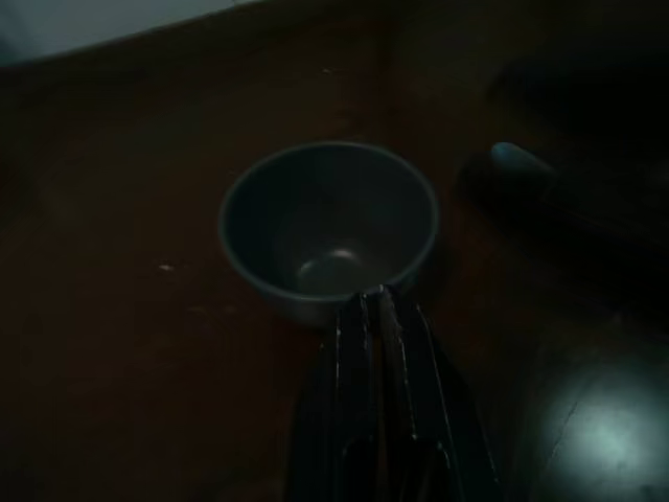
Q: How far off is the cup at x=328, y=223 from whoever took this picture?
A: about 24.6 cm
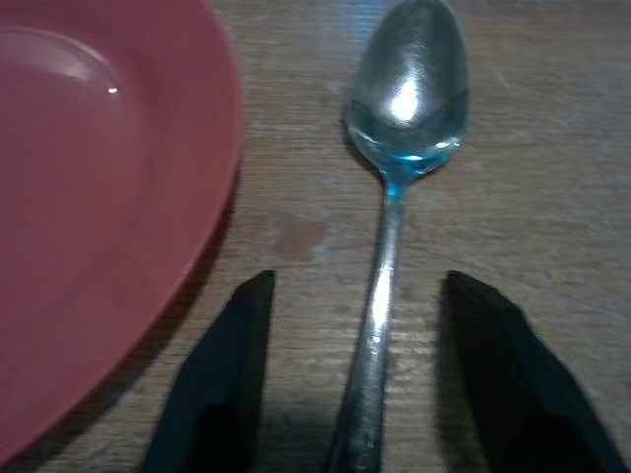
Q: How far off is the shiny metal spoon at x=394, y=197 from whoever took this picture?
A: about 10.4 cm
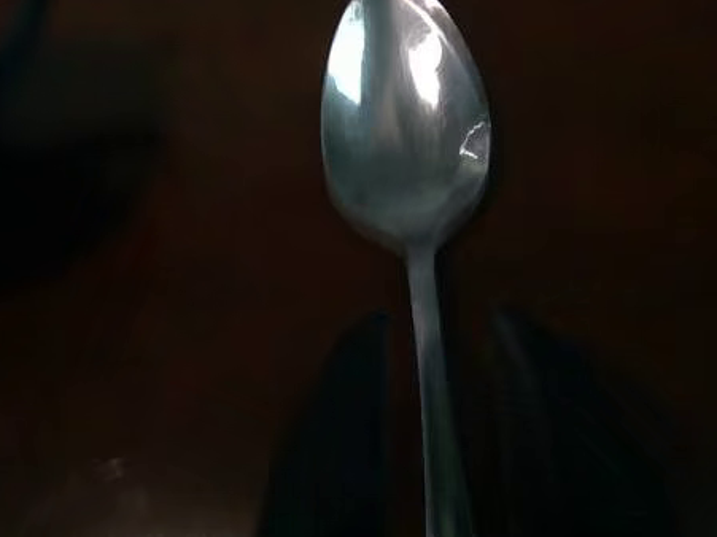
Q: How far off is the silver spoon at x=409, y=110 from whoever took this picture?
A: about 12.7 cm
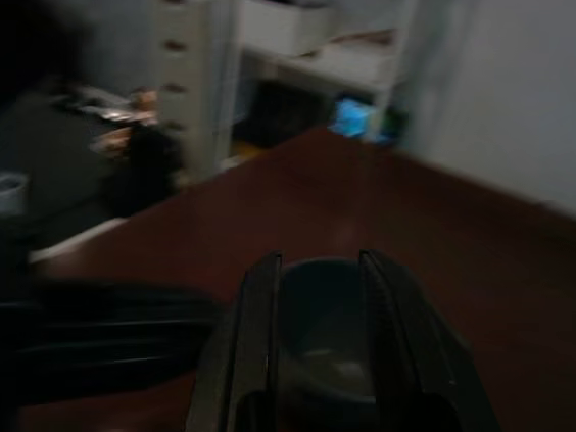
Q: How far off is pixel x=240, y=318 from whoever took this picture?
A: about 7.8 cm
